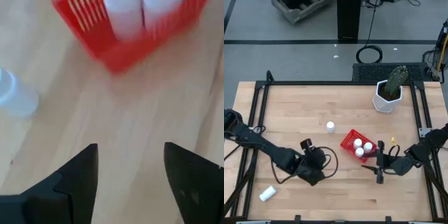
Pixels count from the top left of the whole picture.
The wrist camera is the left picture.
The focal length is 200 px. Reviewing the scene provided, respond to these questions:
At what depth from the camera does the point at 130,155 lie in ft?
0.684

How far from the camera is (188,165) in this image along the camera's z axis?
7.8 centimetres

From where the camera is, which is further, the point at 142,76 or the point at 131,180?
the point at 142,76

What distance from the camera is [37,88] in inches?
10.45

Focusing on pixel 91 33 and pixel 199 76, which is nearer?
pixel 199 76

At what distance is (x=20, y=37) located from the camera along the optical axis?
30.6 cm

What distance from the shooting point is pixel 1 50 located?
0.306m

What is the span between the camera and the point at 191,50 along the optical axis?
23.4 cm

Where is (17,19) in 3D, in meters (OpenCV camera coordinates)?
(-0.151, -0.148, 0.321)

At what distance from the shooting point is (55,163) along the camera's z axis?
22.4 cm

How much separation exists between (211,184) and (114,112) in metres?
0.170

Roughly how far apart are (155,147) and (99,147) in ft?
0.196

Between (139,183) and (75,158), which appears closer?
(75,158)

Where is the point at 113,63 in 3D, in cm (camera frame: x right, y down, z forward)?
(0.2, -4.9, 20.5)

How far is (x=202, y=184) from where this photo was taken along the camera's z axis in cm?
6.9

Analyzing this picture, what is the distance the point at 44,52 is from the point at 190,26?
0.195m

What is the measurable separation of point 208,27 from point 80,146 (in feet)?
0.671

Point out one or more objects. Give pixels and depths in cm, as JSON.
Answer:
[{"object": "basket", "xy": [122, 50], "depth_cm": 19.0}]
